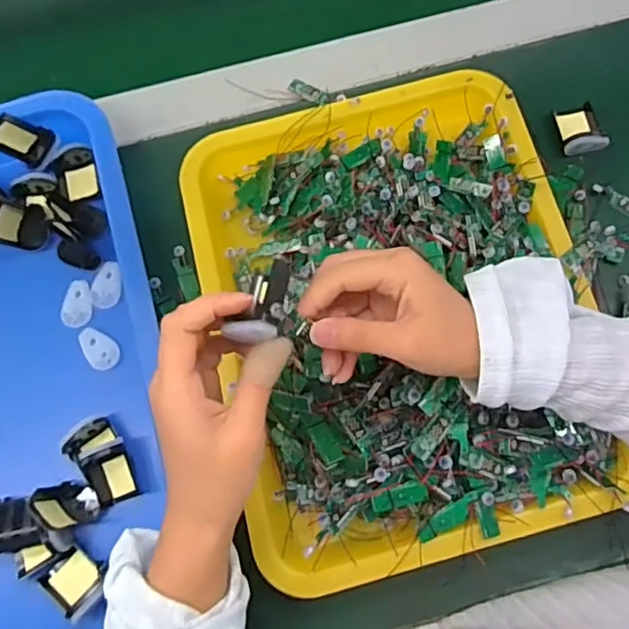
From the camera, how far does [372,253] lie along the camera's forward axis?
32.4 centimetres

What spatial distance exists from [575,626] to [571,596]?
0.077 ft

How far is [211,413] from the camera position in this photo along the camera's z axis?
0.300m

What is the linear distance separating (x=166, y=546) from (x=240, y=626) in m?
0.062

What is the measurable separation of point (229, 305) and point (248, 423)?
0.200ft

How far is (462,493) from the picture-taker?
0.370 metres

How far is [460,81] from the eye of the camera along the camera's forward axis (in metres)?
0.439

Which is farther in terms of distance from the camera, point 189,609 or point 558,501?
point 558,501

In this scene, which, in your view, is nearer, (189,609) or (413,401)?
(189,609)

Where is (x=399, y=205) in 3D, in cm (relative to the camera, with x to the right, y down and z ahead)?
(6.2, -7.9, 41.9)

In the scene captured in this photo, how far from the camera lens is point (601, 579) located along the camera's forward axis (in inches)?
12.47

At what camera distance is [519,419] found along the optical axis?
0.377 meters

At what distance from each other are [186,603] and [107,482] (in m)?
0.142

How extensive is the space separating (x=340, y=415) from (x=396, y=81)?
0.280 metres

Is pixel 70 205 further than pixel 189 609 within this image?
Yes

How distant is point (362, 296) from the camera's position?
1.132ft

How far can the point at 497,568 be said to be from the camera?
0.392 meters

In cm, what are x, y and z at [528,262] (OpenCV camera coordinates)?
(13.1, -3.2, 34.9)

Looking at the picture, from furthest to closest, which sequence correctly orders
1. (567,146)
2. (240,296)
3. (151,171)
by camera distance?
(151,171)
(567,146)
(240,296)

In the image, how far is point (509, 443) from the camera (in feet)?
1.223

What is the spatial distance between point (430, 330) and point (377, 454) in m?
0.108

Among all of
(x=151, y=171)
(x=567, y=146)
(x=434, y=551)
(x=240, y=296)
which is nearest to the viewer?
(x=240, y=296)

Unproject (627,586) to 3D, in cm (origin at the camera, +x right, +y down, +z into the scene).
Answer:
(16.0, 13.8, 29.6)
